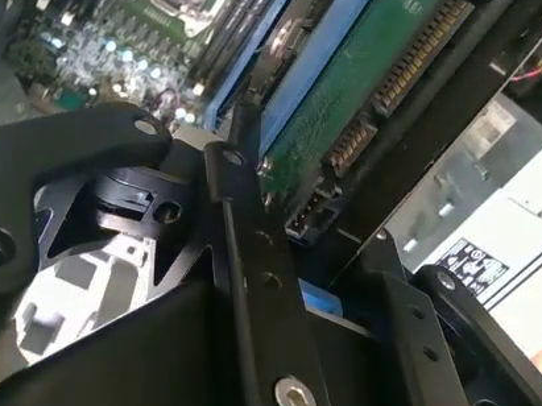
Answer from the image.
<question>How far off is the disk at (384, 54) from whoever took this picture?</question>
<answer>It's 10.7 centimeters away.</answer>
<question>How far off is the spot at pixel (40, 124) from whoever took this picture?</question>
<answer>It's 9.1 centimeters away.</answer>
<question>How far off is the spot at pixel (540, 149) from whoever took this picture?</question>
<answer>It's 33.4 centimeters away.</answer>
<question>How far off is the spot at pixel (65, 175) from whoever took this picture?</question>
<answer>It's 8.7 centimeters away.</answer>
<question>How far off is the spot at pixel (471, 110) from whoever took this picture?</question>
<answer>It's 10.1 centimeters away.</answer>
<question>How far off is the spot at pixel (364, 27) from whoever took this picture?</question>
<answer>It's 11.9 centimeters away.</answer>
